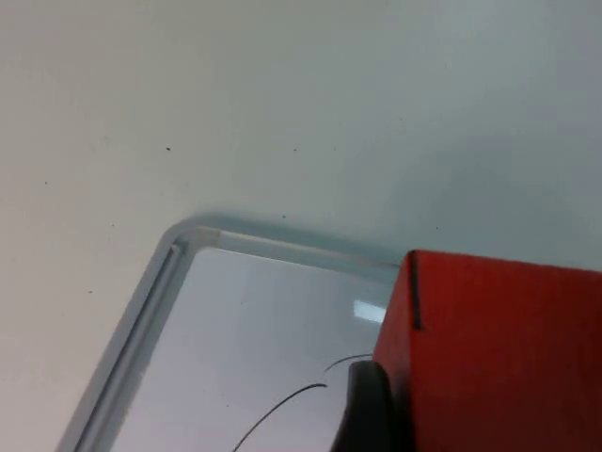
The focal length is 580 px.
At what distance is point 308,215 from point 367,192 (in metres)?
0.038

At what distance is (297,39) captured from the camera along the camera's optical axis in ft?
1.429

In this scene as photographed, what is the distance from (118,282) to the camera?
0.262 meters

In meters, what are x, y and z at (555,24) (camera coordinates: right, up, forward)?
(0.206, 0.173, 0.477)

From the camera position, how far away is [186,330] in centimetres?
24.0

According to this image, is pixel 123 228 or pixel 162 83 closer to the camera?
pixel 123 228

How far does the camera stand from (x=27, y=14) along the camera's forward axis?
1.436 feet

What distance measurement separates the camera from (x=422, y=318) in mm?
105

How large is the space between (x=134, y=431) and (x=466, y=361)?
0.499 feet

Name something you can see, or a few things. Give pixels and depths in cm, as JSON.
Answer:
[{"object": "held cube", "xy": [508, 349], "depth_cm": 9.5}]

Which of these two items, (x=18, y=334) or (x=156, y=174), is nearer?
(x=18, y=334)

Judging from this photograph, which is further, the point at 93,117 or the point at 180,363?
the point at 93,117

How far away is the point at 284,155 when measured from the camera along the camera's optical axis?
33.6cm

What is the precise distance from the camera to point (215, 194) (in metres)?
0.308

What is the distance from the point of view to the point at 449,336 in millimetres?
99

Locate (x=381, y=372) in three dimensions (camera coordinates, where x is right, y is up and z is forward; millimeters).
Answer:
(14, -25, 108)

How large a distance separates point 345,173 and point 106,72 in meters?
0.181

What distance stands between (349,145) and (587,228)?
138mm
